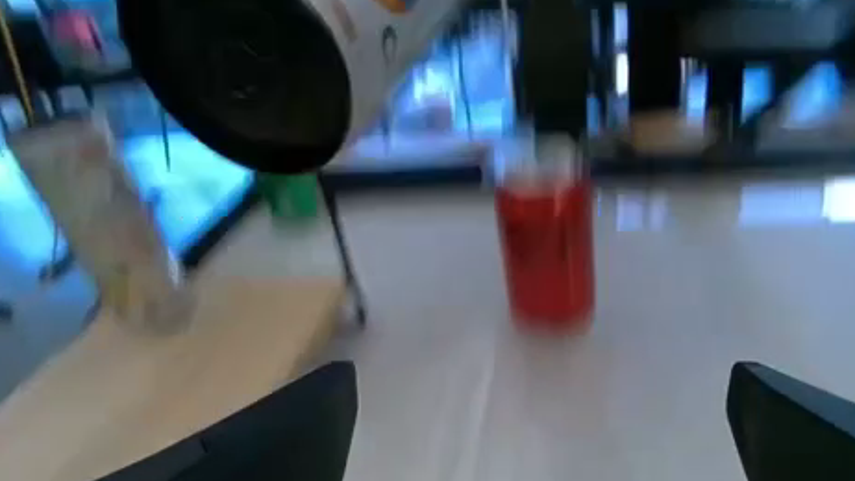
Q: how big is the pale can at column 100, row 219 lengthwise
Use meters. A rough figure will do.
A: The actual length of the pale can at column 100, row 219 is close to 0.15 m.
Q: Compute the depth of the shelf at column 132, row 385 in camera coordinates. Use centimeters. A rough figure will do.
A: In camera coordinates, the shelf at column 132, row 385 has a depth of 39 cm.
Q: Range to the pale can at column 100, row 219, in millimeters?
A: In camera coordinates, the pale can at column 100, row 219 has a depth of 377 mm.
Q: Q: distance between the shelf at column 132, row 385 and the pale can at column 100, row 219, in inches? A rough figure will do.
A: The real-world distance between the shelf at column 132, row 385 and the pale can at column 100, row 219 is approximately 4 in.
